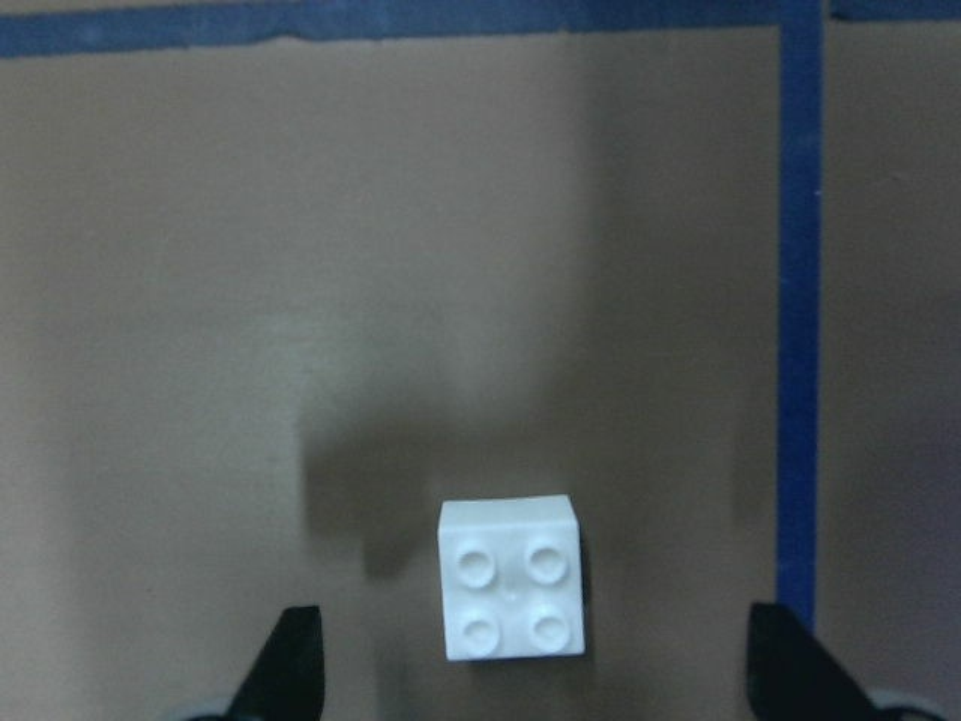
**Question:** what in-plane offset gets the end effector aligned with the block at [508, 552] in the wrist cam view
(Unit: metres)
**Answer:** 0.007 m to the left, then 0.013 m up

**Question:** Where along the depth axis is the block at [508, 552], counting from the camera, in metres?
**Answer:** roughly 0.163 m

